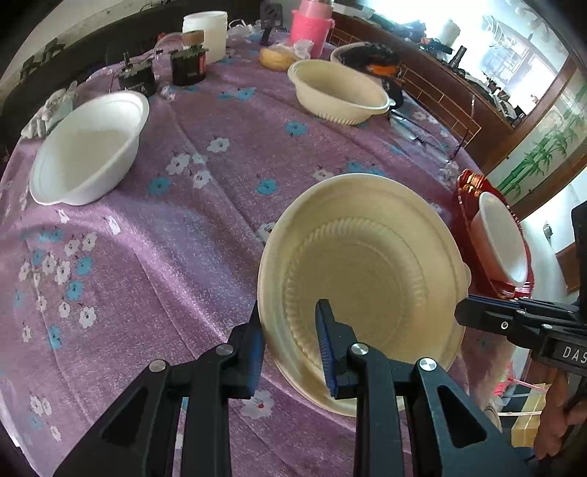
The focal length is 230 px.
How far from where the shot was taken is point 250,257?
0.171 meters

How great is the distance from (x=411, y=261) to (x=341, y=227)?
0.062 metres

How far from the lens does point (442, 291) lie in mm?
136

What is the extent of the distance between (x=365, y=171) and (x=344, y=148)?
39mm

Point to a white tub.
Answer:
(207, 33)

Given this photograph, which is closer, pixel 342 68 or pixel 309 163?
pixel 309 163

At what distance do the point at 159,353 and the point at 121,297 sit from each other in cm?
5.4

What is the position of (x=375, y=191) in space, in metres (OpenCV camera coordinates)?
(0.056, -0.037, 0.141)

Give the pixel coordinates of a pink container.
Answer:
(310, 26)

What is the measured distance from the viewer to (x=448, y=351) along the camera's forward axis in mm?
115

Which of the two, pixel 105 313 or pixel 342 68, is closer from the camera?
pixel 105 313

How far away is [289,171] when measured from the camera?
0.214 meters

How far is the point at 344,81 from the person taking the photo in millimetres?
281

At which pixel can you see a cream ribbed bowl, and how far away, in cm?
[363,278], 15.2 cm

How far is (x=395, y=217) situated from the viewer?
0.150m

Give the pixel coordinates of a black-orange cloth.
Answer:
(374, 59)

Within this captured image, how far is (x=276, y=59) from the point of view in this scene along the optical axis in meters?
0.296

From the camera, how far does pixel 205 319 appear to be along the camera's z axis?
13.4cm

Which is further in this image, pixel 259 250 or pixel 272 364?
pixel 259 250

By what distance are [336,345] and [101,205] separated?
0.211m

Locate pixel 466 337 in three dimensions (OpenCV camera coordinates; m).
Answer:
(0.190, 0.098, 0.176)
